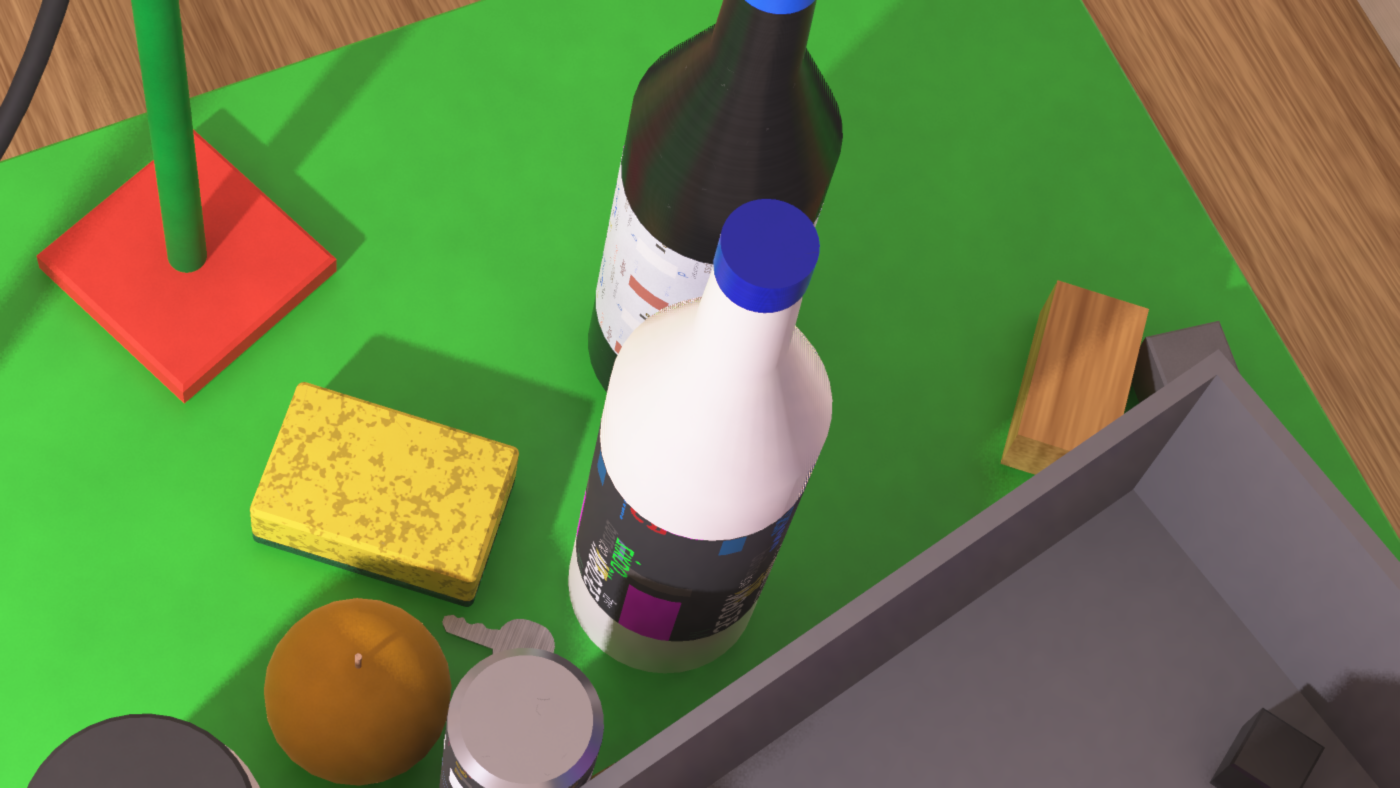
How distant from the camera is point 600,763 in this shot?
1028mm

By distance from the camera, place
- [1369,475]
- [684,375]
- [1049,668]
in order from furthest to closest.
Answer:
[1369,475], [1049,668], [684,375]

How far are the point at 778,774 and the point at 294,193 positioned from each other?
318 millimetres

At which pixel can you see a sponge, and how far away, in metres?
(384, 494), 1.028 metres

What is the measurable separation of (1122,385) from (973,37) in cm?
19.2

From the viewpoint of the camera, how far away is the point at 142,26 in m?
0.904

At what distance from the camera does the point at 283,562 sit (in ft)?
3.431

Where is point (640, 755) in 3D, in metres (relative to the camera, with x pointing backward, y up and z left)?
(-0.905, -0.124, 0.020)

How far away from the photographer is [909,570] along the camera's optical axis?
944 mm

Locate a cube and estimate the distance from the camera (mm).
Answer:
(1268, 755), 1027 mm

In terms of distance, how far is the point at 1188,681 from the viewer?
1066 millimetres

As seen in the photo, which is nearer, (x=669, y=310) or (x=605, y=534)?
(x=669, y=310)

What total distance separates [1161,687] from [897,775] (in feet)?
0.381

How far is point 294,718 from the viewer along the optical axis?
0.967 metres

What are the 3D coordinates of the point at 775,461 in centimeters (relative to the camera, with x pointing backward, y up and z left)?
(-87.1, -2.2, -2.5)

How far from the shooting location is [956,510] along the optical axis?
42.90 inches

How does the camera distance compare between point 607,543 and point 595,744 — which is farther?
point 607,543

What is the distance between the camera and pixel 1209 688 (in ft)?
3.496

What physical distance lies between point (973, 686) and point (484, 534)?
204mm
